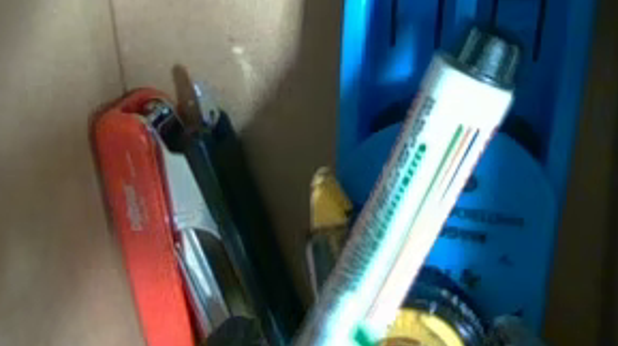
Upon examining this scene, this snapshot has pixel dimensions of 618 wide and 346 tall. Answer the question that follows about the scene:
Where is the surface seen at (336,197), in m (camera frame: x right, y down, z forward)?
(0.007, 0.005, 0.157)

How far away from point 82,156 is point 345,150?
6.6 cm

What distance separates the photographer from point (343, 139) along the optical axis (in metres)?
0.157

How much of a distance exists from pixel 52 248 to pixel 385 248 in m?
0.081

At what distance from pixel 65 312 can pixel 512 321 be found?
119 mm

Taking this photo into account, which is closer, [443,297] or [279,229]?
[443,297]

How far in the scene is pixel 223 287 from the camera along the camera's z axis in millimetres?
188

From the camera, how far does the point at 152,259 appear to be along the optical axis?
186mm

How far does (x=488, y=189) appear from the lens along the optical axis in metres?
0.150

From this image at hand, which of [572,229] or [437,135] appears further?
[572,229]

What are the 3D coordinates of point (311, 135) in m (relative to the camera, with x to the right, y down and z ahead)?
(0.001, -0.010, 0.183)

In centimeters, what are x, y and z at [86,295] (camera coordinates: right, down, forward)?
(-5.5, 3.0, 18.1)

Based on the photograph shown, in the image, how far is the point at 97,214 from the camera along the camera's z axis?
182 mm

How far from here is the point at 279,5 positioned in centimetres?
17.1

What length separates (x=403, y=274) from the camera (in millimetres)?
136

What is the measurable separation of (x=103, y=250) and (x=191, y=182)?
3.1 cm

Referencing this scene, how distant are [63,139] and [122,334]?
0.196 ft

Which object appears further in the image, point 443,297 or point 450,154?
point 443,297

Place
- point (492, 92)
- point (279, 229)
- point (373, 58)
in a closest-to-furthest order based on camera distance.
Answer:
point (492, 92), point (373, 58), point (279, 229)

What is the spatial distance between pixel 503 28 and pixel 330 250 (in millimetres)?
61

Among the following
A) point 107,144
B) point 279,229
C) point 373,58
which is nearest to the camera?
point 373,58

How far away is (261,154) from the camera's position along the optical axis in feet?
0.618

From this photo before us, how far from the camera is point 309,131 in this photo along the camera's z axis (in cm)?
18.3
